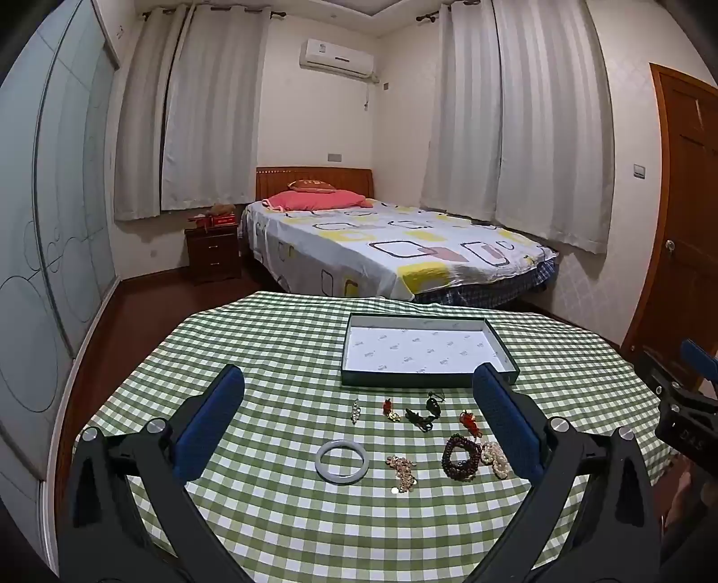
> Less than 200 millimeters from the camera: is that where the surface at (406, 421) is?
no
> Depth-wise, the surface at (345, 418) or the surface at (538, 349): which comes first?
Should be the surface at (345, 418).
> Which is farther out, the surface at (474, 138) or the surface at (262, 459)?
The surface at (474, 138) sits farther back.
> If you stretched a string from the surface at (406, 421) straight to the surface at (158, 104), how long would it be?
It's about 2731 millimeters.
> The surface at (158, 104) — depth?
Maybe 1461 millimeters.
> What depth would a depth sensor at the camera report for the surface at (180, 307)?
1690 millimeters from the camera.
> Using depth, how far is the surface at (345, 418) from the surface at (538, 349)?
It comes to 487 millimeters.
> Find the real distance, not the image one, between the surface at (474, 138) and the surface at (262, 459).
Estimated: 2320 millimeters.
